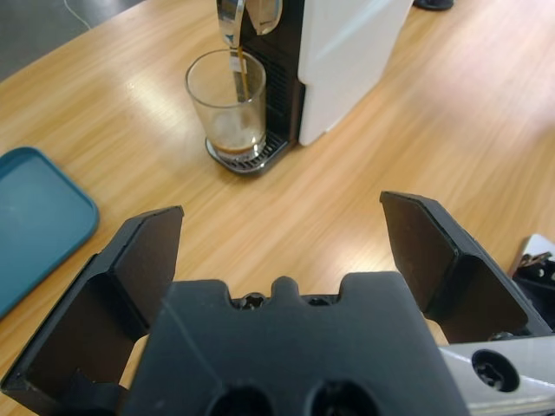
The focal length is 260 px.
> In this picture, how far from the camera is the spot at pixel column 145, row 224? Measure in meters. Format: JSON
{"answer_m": 0.092}
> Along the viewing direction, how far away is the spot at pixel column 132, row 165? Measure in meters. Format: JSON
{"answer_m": 0.312}
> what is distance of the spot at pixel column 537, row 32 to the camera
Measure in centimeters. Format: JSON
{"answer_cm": 44.9}
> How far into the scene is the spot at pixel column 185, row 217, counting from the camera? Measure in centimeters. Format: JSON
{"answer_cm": 29.0}
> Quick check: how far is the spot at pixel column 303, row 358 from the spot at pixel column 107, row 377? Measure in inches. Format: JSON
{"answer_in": 2.6}
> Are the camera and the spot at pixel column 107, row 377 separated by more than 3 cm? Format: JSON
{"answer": true}
